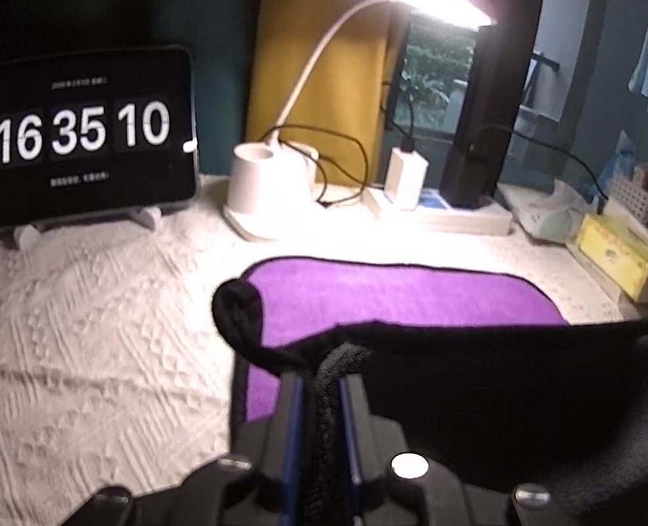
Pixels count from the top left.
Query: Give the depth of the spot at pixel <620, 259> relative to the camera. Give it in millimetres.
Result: 368mm
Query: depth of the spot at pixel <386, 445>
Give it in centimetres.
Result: 8.2cm
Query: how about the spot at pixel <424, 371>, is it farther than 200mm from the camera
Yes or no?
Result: no
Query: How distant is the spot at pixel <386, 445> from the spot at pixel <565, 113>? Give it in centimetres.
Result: 247.8cm
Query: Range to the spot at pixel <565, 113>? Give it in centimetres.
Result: 191.3cm
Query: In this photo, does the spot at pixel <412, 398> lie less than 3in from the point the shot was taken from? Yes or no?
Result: no
